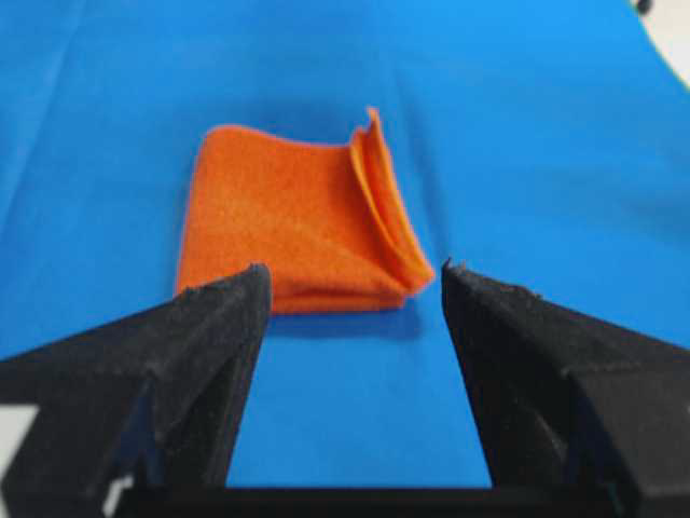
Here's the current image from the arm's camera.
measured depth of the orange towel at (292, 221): 44 cm
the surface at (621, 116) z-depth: 55 cm
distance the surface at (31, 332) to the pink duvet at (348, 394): not in frame
